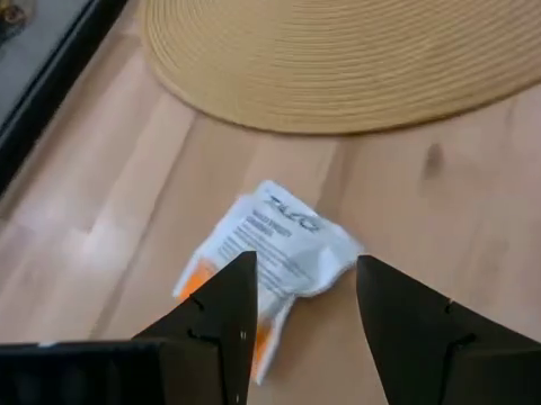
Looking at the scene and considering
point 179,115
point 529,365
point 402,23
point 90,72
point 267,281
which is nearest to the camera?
point 529,365

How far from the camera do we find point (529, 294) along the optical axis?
0.13m

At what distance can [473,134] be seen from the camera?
165 millimetres

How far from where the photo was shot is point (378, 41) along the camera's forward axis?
0.675 feet

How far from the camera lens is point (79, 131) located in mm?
268

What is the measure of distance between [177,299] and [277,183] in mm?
77

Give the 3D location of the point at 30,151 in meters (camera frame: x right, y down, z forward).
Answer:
(-0.179, -0.038, 0.275)

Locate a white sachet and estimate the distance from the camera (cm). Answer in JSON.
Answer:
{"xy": [273, 243], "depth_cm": 16.7}

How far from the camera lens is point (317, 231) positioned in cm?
16.3

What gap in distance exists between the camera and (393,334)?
79mm

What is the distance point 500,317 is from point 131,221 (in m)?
0.19

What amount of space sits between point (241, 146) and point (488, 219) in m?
0.13

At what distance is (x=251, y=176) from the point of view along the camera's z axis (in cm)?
19.8

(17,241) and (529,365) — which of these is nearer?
(529,365)

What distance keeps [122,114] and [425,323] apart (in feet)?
0.82

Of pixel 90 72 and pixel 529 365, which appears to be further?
pixel 90 72

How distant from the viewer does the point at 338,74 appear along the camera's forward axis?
0.672 feet

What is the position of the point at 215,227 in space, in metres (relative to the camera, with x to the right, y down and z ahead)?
(-0.028, 0.013, 0.191)
